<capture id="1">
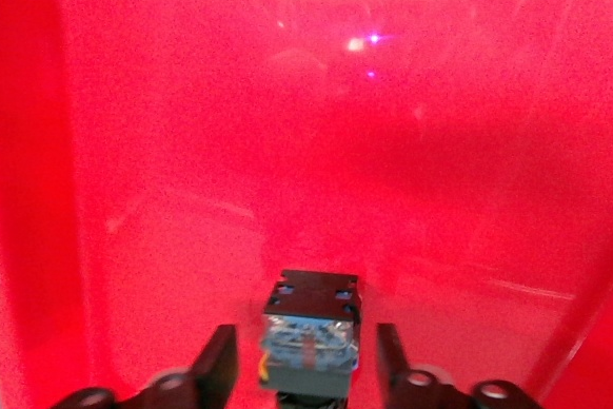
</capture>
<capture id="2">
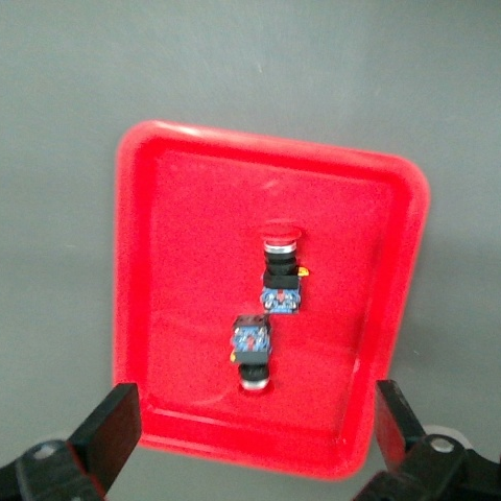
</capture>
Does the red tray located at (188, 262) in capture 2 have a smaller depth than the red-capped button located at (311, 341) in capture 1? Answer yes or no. no
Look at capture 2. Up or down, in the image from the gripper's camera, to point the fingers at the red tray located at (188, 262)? up
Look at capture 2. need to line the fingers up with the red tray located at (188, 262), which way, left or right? left
